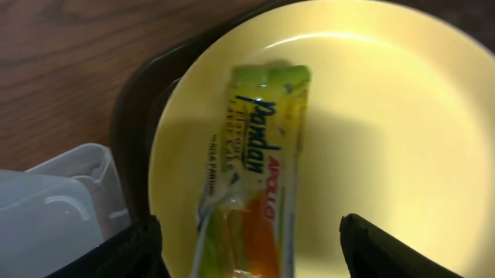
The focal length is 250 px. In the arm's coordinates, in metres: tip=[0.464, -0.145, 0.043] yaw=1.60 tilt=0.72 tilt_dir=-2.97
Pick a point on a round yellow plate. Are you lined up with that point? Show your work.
Round yellow plate: at (387, 115)
Spot straight below the gripper: (253, 223)
Gap right in the image ≈ 0.072 m
Gap up in the image ≈ 0.057 m
Image right, in the arm's axes = (cos(yaw), sin(yaw)) = (cos(1.60), sin(1.60)) = (-0.029, 1.000)
Image up, in the arm's axes = (-sin(yaw), cos(yaw)) = (-1.000, -0.029)
Move = gap right * image right + gap up * image up = 0.072 * (-0.029, 1.000) + 0.057 * (-1.000, -0.029) = (-0.059, 0.070) m
New position = tip + move = (0.464, -0.145) + (-0.059, 0.070) = (0.405, -0.075) m
Distance to move = sqrt((-0.059)^2 + 0.070^2) = 0.092 m
Lined up (within 0.02 m)? 0.092 >= 0.02, so no
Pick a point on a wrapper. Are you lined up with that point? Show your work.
Wrapper: at (258, 177)
Spot straight below the gripper: (253, 223)
Gap right in the image ≈ 0.003 m
Gap up in the image ≈ 0.021 m
Image right, in the arm's axes = (cos(yaw), sin(yaw)) = (cos(1.60), sin(1.60)) = (-0.029, 1.000)
Image up, in the arm's axes = (-sin(yaw), cos(yaw)) = (-1.000, -0.029)
Move = gap right * image right + gap up * image up = 0.003 * (-0.029, 1.000) + 0.021 * (-1.000, -0.029) = (-0.021, 0.002) m
New position = tip + move = (0.464, -0.145) + (-0.021, 0.002) = (0.443, -0.143) m
Distance to move = sqrt((-0.021)^2 + 0.002^2) = 0.021 m
Lined up (within 0.02 m)? 0.021 >= 0.02, so no
